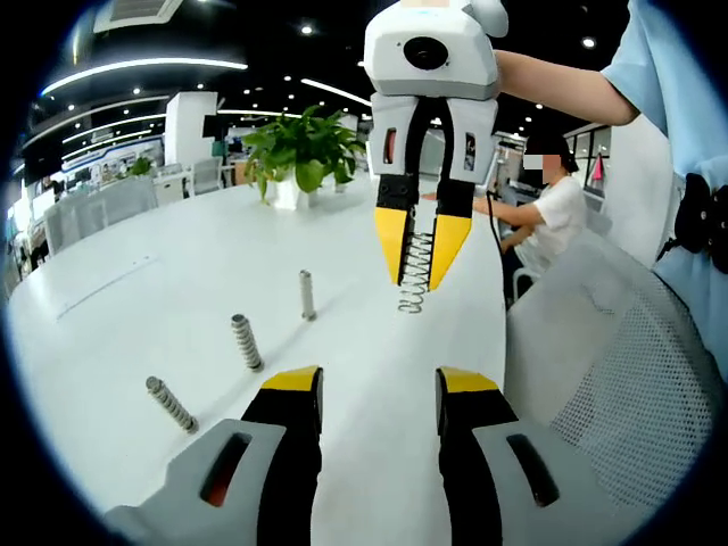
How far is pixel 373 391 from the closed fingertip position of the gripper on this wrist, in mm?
77

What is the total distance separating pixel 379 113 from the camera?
13.6 centimetres

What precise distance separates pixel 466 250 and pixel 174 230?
71.5cm

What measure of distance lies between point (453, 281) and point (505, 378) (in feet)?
0.576

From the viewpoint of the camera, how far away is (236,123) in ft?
14.593

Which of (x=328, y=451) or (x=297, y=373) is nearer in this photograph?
(x=297, y=373)

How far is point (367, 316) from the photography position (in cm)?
26.8

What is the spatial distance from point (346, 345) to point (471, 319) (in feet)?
0.511

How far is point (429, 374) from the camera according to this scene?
0.197 m

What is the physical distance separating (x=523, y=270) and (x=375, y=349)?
2.802 ft

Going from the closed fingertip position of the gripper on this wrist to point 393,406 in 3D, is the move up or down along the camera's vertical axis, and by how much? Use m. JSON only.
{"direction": "down", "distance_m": 0.052}

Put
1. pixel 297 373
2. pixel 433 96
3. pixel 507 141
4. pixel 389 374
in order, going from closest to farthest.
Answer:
pixel 297 373, pixel 433 96, pixel 389 374, pixel 507 141

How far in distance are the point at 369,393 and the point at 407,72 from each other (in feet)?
0.747

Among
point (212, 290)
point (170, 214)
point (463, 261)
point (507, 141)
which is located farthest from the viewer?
point (507, 141)

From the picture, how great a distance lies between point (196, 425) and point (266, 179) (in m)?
0.641

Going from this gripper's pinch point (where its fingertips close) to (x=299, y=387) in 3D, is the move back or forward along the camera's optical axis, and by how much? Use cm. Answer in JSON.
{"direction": "back", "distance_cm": 3.0}

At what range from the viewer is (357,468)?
0.117 metres

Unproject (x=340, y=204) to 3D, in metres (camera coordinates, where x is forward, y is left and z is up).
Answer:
(0.742, 0.105, 0.195)

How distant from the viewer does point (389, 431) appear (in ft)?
0.476

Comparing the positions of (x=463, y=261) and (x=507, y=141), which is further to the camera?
(x=507, y=141)

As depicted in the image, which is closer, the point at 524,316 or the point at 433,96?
the point at 433,96

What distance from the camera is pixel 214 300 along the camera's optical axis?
10.04 inches

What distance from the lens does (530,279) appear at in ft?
2.776

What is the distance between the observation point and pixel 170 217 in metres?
0.554

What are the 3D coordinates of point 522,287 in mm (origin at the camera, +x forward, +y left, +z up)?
(848, -607, -88)

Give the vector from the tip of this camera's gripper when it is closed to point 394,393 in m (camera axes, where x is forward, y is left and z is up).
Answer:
(0.063, -0.013, -0.046)

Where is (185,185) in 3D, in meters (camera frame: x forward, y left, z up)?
(2.160, 2.296, 0.973)
